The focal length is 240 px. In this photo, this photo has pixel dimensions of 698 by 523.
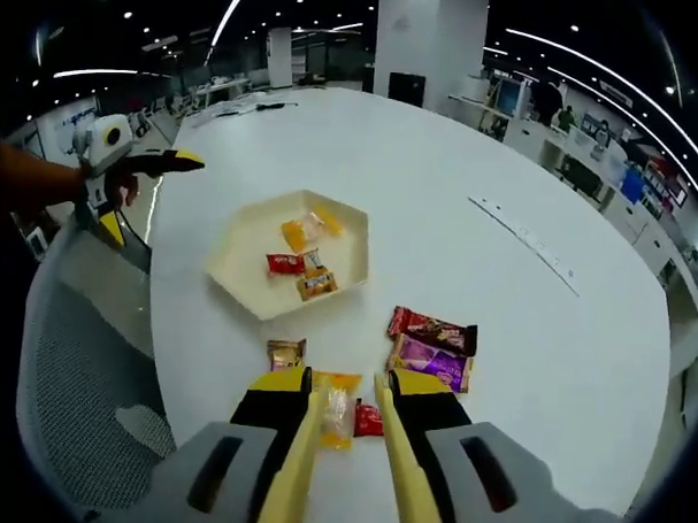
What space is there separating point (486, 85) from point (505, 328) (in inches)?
105.99

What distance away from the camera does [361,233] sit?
32.3cm

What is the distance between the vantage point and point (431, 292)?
28.2 centimetres

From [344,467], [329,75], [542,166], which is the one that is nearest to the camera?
[344,467]

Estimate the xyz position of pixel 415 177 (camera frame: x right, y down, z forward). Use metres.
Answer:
(0.141, -0.178, 0.482)

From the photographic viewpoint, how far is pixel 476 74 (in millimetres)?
2082

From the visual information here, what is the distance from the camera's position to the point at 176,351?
213 millimetres

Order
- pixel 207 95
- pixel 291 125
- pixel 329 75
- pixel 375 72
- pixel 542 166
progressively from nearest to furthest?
1. pixel 291 125
2. pixel 542 166
3. pixel 375 72
4. pixel 207 95
5. pixel 329 75

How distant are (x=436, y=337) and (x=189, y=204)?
488 millimetres

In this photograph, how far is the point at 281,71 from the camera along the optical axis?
4162mm

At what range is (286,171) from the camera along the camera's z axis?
483 mm

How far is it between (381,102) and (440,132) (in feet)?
1.716

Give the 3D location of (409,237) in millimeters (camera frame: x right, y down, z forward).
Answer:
(89, -35, 349)

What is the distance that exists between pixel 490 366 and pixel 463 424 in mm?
200

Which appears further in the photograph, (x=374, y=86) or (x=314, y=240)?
(x=374, y=86)

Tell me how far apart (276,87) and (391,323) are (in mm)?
6068

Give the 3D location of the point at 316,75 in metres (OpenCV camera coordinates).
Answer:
(-0.777, -4.404, 4.484)

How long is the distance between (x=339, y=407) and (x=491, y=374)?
16.3 centimetres

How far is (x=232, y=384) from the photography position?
197 mm

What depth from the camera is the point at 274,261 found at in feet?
0.903

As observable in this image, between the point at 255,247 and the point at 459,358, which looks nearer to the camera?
the point at 459,358

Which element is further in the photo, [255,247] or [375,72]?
[375,72]

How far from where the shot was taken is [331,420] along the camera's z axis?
0.168 metres
